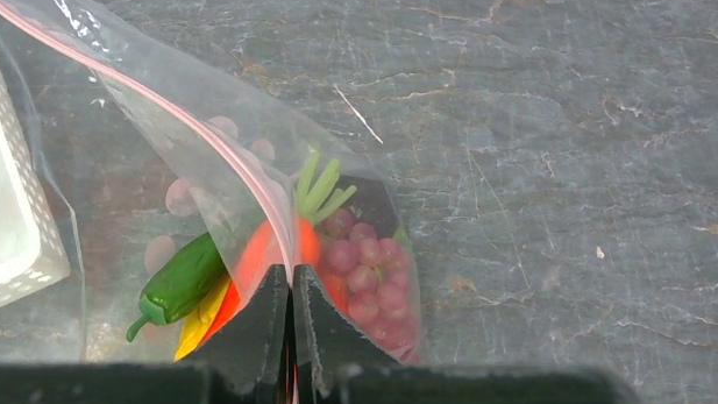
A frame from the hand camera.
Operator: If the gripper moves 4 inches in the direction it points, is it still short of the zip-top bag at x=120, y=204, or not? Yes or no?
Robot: Yes
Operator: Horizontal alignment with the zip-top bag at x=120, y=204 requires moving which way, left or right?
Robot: left
